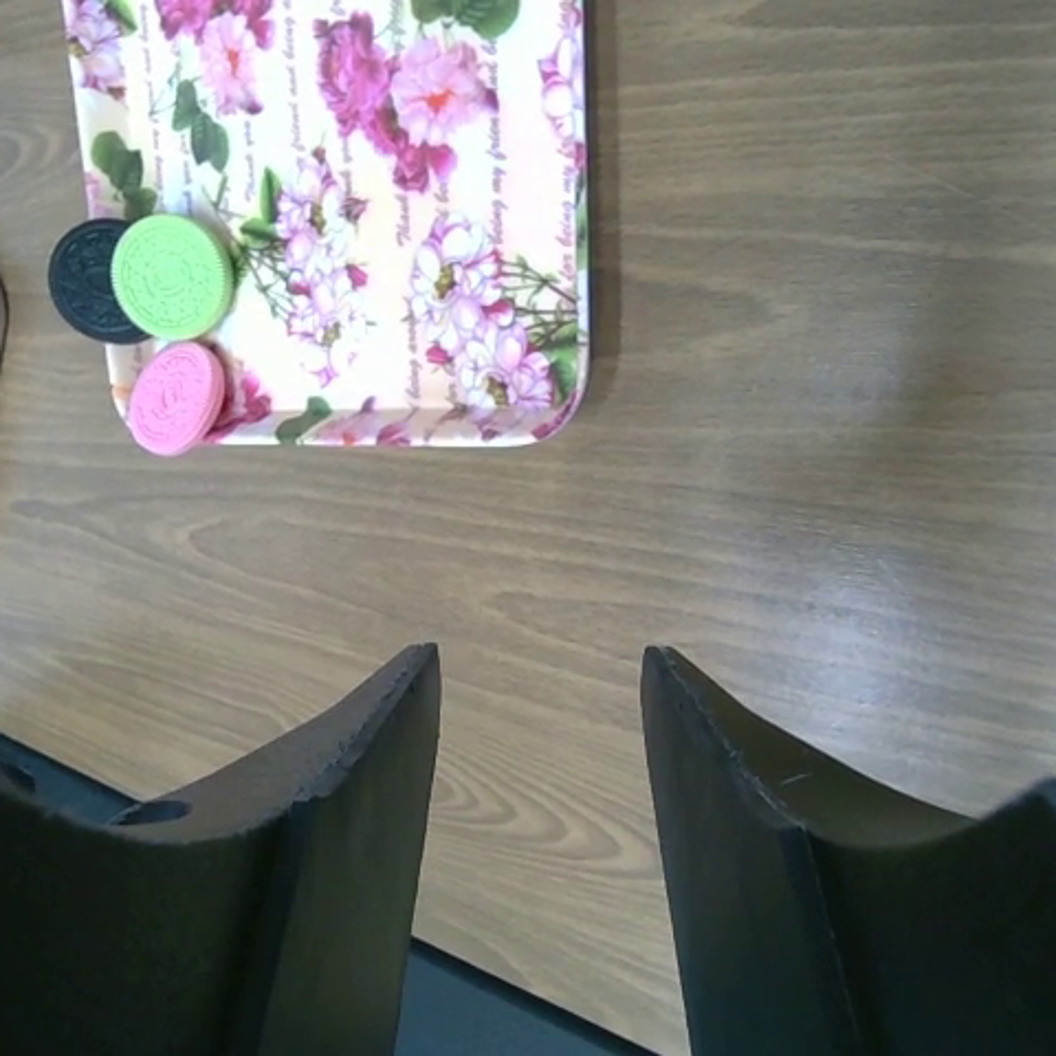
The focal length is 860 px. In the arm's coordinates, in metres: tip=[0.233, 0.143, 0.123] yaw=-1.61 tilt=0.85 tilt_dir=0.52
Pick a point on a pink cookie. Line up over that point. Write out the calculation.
Pink cookie: pixel (177, 397)
Where the gripper would land: (739, 527)
Offset right in the image ≈ -0.209 m
Offset up in the image ≈ 0.033 m
Image right, in the arm's axes = (cos(yaw), sin(yaw)) = (cos(-1.61), sin(-1.61)) = (-0.039, -0.999)
Image up, in the arm's axes = (-sin(yaw), cos(yaw)) = (0.999, -0.039)
Move = offset right * image right + offset up * image up = -0.209 * (-0.039, -0.999) + 0.033 * (0.999, -0.039) = (0.041, 0.208) m
Target = tip + move = (0.233, 0.143) + (0.041, 0.208) = (0.274, 0.351) m
Distance to move = sqrt(0.041^2 + 0.208^2) = 0.212 m
Lined up before the move (within 0.02 m)? 0.212 >= 0.02, so no
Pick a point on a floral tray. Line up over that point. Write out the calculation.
Floral tray: pixel (383, 155)
Where the gripper would land: (739, 527)
Offset right in the image ≈ -0.117 m
Offset up in the image ≈ 0.109 m
Image right, in the arm's axes = (cos(yaw), sin(yaw)) = (cos(-1.61), sin(-1.61)) = (-0.039, -0.999)
Image up, in the arm's axes = (-sin(yaw), cos(yaw)) = (0.999, -0.039)
Move = offset right * image right + offset up * image up = -0.117 * (-0.039, -0.999) + 0.109 * (0.999, -0.039) = (0.113, 0.113) m
Target = tip + move = (0.233, 0.143) + (0.113, 0.113) = (0.346, 0.256) m
Distance to move = sqrt(0.113^2 + 0.113^2) = 0.160 m
Lined up before the move (within 0.02 m)? 0.160 >= 0.02, so no
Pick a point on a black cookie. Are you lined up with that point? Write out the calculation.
Black cookie: pixel (80, 269)
Where the gripper would land: (739, 527)
Offset right in the image ≈ -0.245 m
Offset up in the image ≈ 0.080 m
Image right, in the arm's axes = (cos(yaw), sin(yaw)) = (cos(-1.61), sin(-1.61)) = (-0.039, -0.999)
Image up, in the arm's axes = (-sin(yaw), cos(yaw)) = (0.999, -0.039)
Move = offset right * image right + offset up * image up = -0.245 * (-0.039, -0.999) + 0.080 * (0.999, -0.039) = (0.089, 0.242) m
Target = tip + move = (0.233, 0.143) + (0.089, 0.242) = (0.322, 0.385) m
Distance to move = sqrt(0.089^2 + 0.242^2) = 0.258 m
Lined up (within 0.02 m)? 0.258 >= 0.02, so no
